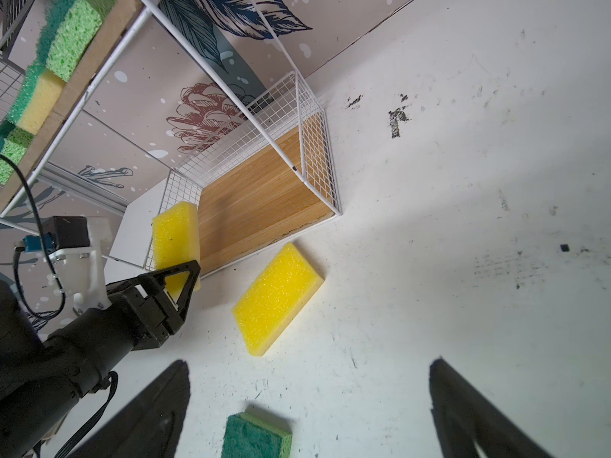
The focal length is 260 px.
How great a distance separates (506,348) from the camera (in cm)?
18.8

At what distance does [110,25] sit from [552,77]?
1.199 feet

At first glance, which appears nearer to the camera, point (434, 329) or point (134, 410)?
point (134, 410)

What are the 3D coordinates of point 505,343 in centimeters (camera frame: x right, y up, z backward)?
(14.8, -7.9, -18.9)

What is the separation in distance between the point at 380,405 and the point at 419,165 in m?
0.227

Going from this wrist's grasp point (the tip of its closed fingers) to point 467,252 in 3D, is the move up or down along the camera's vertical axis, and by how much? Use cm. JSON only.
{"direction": "up", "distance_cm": 3.0}

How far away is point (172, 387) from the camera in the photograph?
8.5cm

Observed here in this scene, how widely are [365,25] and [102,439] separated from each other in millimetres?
587

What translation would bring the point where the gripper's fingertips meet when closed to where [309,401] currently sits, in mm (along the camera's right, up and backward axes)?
(4, -110, -160)

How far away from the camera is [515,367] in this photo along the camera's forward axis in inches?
7.13

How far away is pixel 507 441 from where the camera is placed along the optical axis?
6.0cm

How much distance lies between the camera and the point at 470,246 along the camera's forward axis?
22.6 centimetres

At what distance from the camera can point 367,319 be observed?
25.3 cm

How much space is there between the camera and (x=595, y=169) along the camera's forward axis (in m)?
0.196

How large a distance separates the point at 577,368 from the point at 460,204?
0.136 meters

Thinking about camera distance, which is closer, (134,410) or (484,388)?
(134,410)

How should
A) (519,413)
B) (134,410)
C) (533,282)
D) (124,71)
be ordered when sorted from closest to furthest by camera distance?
(134,410), (519,413), (533,282), (124,71)

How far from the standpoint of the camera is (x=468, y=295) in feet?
0.699

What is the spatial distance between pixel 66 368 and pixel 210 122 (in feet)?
1.801

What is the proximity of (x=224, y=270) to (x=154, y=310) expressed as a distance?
15.3cm

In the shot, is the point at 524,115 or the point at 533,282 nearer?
the point at 533,282

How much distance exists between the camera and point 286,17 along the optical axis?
18.29 inches

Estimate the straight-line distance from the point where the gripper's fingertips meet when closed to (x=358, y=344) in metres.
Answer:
0.172

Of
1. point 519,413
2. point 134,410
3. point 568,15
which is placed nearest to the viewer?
point 134,410

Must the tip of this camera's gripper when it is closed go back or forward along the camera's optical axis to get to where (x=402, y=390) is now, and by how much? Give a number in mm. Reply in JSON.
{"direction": "forward", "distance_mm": 119}

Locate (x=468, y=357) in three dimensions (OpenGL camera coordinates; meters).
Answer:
(0.126, -0.093, -0.198)

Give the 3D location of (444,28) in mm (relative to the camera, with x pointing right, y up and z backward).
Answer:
(190, 258, -346)
